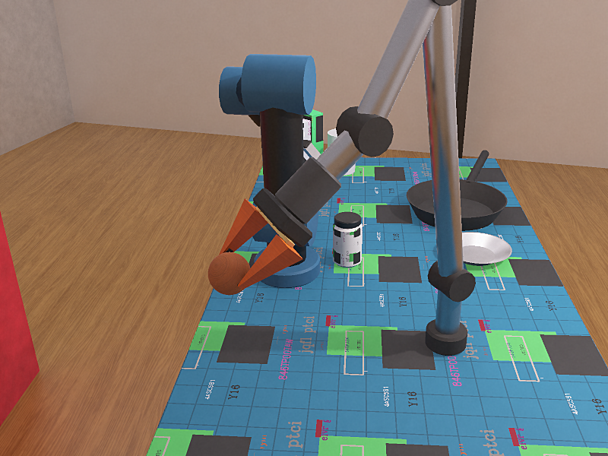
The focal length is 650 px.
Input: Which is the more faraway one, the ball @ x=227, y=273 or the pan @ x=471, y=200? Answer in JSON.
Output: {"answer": "pan"}
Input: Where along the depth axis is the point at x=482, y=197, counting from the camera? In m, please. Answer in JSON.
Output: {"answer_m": 1.63}
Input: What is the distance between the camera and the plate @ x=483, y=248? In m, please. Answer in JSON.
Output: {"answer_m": 1.41}
